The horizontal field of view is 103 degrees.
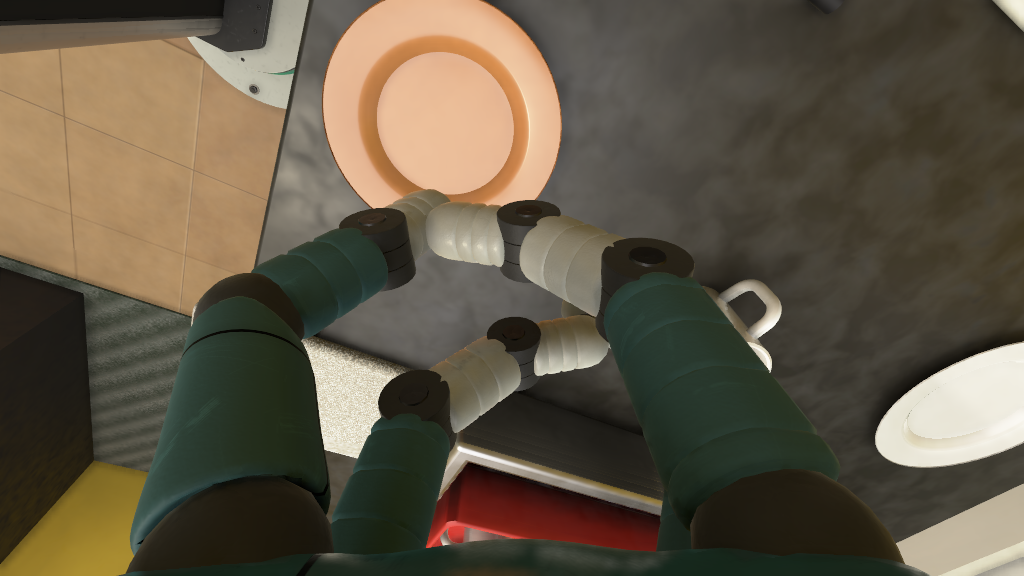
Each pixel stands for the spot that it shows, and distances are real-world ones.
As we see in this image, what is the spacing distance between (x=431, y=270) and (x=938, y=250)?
49.7cm

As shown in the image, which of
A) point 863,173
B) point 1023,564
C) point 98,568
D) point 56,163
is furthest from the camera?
point 98,568

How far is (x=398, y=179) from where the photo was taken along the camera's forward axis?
0.34 m

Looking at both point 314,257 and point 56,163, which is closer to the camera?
point 314,257

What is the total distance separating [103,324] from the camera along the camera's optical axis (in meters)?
1.55

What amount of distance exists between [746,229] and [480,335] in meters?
0.28

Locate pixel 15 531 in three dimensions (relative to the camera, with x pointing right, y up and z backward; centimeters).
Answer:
(-198.9, -97.6, -164.6)

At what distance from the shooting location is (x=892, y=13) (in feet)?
0.96

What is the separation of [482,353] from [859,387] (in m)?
0.60

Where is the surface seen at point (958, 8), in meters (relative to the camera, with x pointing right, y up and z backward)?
(0.316, 0.198, -0.290)

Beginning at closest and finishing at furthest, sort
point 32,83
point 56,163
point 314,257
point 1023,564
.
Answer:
1. point 314,257
2. point 1023,564
3. point 32,83
4. point 56,163

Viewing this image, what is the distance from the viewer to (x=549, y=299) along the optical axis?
0.43m

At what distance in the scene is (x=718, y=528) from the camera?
42 millimetres

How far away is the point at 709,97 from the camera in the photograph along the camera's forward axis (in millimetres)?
320

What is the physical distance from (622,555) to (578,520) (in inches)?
24.17

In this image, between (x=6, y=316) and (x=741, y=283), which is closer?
(x=741, y=283)

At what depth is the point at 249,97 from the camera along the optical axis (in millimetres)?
1131

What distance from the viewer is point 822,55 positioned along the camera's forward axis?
305 mm

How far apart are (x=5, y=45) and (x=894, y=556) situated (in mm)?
889

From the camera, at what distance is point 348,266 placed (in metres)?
0.09

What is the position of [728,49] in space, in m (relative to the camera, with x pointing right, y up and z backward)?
(0.159, 0.175, -0.302)

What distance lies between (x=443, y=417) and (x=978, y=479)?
0.95m

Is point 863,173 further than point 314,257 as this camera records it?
Yes
